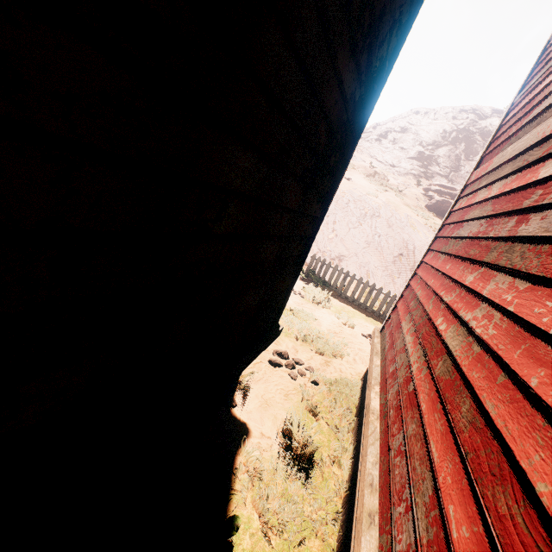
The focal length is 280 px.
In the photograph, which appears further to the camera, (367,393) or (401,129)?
(401,129)

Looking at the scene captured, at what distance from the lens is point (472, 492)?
3.66ft

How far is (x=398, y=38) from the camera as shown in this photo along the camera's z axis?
98.2 inches

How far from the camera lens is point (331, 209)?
1463 centimetres

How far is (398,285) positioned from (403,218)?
507cm

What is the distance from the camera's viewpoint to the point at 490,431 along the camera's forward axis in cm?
119

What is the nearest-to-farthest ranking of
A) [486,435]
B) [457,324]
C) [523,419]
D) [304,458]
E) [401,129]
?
[523,419]
[486,435]
[457,324]
[304,458]
[401,129]

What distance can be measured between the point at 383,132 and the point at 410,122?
12.4ft

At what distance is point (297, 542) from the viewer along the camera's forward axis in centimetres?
235

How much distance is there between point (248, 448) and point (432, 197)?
24.8 m

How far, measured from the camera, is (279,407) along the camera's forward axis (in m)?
3.74

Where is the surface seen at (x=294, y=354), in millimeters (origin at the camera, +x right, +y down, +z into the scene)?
(351, 1492, 5219)

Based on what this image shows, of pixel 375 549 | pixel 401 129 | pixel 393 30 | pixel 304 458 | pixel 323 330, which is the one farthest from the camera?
pixel 401 129

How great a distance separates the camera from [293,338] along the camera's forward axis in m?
5.78

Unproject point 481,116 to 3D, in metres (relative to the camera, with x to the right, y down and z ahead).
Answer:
(26.76, -20.70, 35.91)

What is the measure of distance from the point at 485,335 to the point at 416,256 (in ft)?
44.2

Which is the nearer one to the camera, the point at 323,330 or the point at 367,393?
the point at 367,393

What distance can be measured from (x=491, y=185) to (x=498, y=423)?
9.43 feet

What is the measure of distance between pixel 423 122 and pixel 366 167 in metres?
17.4

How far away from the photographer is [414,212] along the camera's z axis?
1733 cm

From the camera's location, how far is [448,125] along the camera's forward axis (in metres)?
34.6

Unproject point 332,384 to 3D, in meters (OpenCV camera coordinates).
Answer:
(0.96, 1.84, 4.70)

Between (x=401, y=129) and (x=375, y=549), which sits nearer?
(x=375, y=549)
